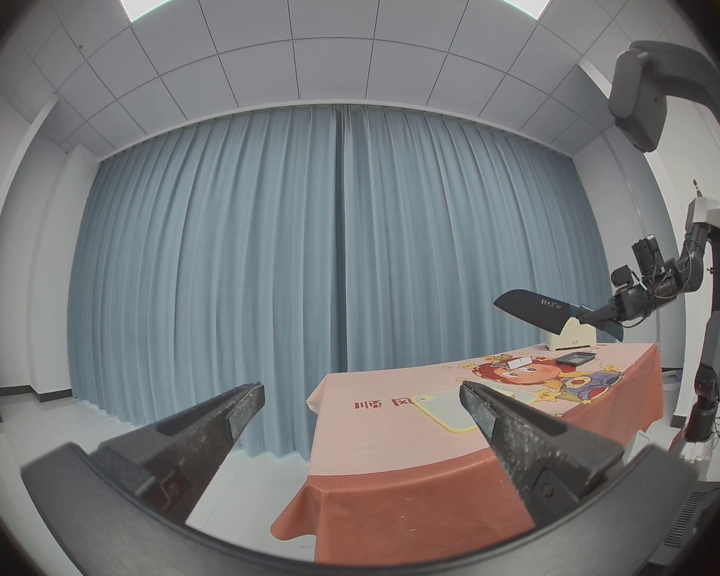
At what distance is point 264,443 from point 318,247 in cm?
140.5

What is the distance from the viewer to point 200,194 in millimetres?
1315

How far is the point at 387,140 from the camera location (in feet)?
5.047

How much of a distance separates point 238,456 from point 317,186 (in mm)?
1994

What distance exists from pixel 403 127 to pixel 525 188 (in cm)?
131.7

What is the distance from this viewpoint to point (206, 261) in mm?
1258

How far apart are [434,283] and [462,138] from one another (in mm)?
1495

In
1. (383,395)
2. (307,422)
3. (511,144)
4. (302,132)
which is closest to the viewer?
(383,395)

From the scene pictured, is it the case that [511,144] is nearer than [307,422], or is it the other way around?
[307,422]

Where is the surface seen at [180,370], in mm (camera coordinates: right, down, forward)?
(-1250, 588, 1131)

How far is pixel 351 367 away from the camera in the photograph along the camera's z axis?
3.986ft

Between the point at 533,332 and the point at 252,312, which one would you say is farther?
the point at 533,332

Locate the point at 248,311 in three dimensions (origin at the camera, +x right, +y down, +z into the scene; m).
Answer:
(-0.717, 0.157, 1.257)

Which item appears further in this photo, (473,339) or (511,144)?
(511,144)

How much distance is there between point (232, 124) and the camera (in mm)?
1440

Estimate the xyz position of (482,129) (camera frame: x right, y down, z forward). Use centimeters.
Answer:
(129.3, -164.9, 168.9)

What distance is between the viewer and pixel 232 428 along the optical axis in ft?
0.226

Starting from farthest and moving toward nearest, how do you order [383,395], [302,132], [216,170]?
1. [302,132]
2. [216,170]
3. [383,395]

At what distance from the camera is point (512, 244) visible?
4.904ft

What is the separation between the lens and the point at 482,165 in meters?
1.589

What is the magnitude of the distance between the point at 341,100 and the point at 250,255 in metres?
1.630

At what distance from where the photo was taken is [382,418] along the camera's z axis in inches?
15.68

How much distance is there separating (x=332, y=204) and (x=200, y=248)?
1001 mm
